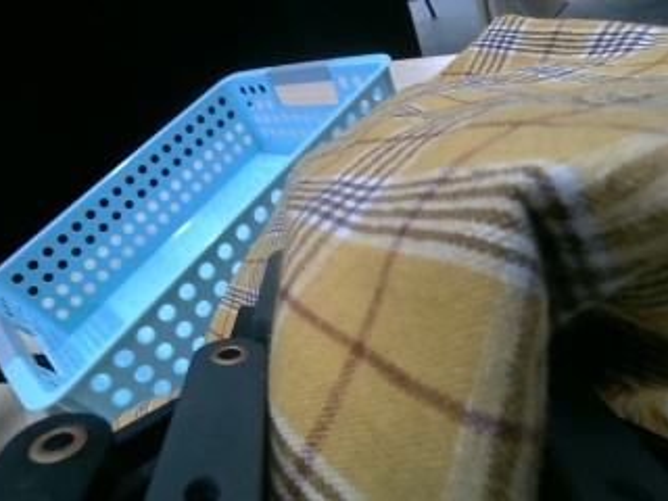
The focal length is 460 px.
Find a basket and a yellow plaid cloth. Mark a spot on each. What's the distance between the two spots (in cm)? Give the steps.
Basket: pixel (97, 305), depth ≈ 40.3 cm
Yellow plaid cloth: pixel (533, 197), depth ≈ 5.3 cm
Difference across the image ≈ 22.5 cm
Depth difference = 40.3 − 5.3 = 35.0 cm
Straight-line distance = √(difference across the image² + depth difference²) = √(22.5² + 35.0²) = 41.6 cm
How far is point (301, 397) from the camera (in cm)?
6.4
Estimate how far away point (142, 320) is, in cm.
22.6
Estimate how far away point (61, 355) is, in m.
0.314
